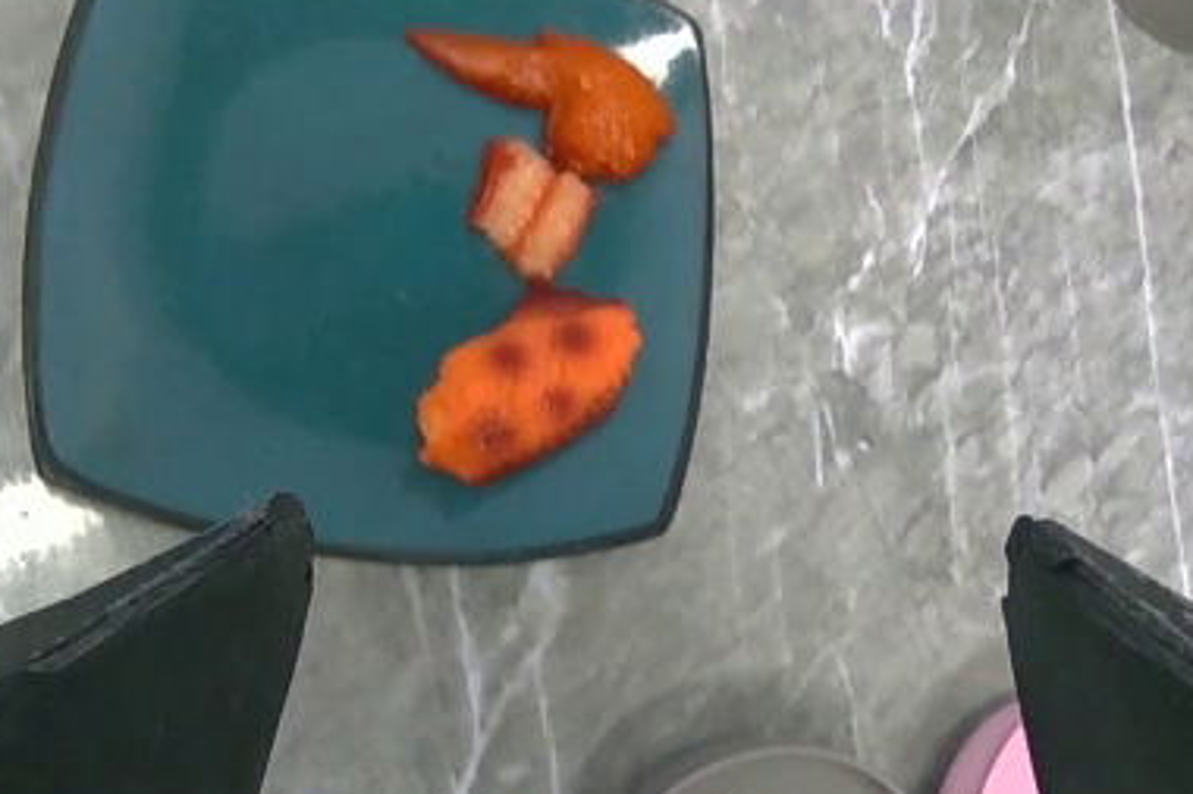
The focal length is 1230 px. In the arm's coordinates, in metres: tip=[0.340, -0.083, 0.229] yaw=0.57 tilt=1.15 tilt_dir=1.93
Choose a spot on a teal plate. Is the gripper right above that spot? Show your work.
Teal plate: at (255, 262)
Spot straight below the gripper: (361, 610)
Gap right in the image ≈ -0.038 m
Gap up in the image ≈ 0.091 m
Image right, in the arm's axes = (cos(yaw), sin(yaw)) = (cos(0.57), sin(0.57)) = (0.842, 0.540)
Image up, in the arm's axes = (-sin(yaw), cos(yaw)) = (-0.540, 0.842)
Move = gap right · image right + gap up · image up = -0.038 · (0.842, 0.540) + 0.091 · (-0.540, 0.842) = (-0.081, 0.056) m
Target = tip + move = (0.340, -0.083) + (-0.081, 0.056) = (0.259, -0.027) m
Distance to move = √((-0.081)² + 0.056²) = 0.098 m
Lined up (within 0.02 m)? 0.098 ≥ 0.02, so no
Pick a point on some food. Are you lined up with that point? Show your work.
Food: at (513, 393)
Spot straight below the gripper: (361, 610)
Gap right in the image ≈ 0.032 m
Gap up in the image ≈ 0.059 m
Image right, in the arm's axes = (cos(yaw), sin(yaw)) = (cos(0.57), sin(0.57)) = (0.842, 0.540)
Image up, in the arm's axes = (-sin(yaw), cos(yaw)) = (-0.540, 0.842)
Move = gap right · image right + gap up · image up = 0.032 · (0.842, 0.540) + 0.059 · (-0.540, 0.842) = (-0.005, 0.067) m
Target = tip + move = (0.340, -0.083) + (-0.005, 0.067) = (0.335, -0.016) m
Distance to move = √((-0.005)² + 0.067²) = 0.067 m
Lined up (within 0.02 m)? 0.067 ≥ 0.02, so no
